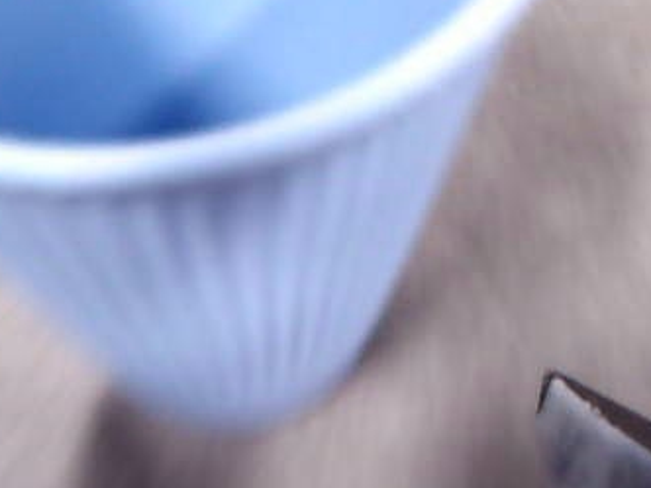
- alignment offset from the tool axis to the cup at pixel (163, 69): Left by 12 mm / up by 44 mm
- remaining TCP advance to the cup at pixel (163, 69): 27 mm
